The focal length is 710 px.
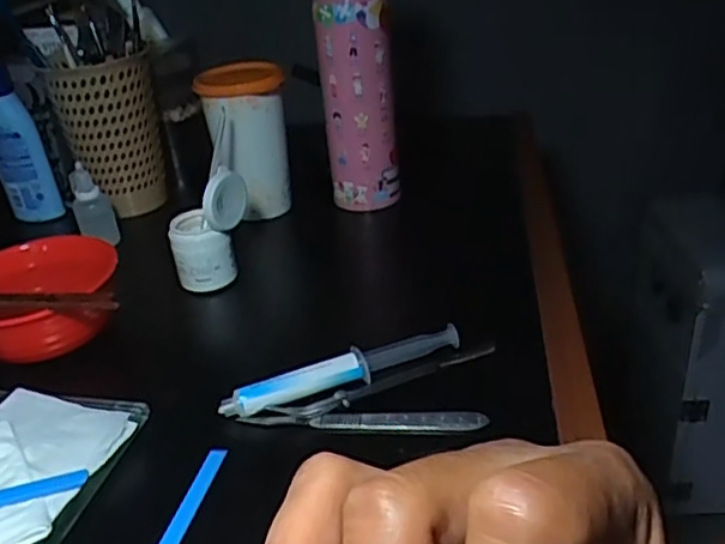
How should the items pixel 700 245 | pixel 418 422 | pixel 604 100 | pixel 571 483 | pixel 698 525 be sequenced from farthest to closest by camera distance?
pixel 698 525 → pixel 700 245 → pixel 604 100 → pixel 418 422 → pixel 571 483

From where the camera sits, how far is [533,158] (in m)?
1.03

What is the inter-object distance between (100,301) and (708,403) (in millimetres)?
997

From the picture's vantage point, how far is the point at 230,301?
623mm

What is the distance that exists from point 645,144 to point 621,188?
108mm

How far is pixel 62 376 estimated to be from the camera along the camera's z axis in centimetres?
58.3

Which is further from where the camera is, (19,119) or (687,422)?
(687,422)

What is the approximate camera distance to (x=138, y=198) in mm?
658

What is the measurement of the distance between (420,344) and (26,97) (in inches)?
17.33

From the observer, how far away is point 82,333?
1.516 ft

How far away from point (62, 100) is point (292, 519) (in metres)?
0.54

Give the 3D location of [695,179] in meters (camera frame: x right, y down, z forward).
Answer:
(0.531, -0.148, 1.118)

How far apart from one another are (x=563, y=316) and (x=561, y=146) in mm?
611

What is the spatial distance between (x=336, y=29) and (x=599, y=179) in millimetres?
658

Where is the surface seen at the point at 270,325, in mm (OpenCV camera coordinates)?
(-81, 47, 624)

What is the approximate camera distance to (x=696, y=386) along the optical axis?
43.18 inches

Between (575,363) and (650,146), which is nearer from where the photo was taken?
(575,363)

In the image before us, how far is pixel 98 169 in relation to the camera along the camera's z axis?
63.1cm

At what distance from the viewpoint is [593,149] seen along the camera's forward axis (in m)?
1.00

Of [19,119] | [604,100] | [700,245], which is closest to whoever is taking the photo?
[19,119]

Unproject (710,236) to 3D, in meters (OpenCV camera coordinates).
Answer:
(0.541, -0.055, 1.095)

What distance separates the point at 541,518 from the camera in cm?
13.1

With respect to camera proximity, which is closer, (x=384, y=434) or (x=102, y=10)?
(x=384, y=434)
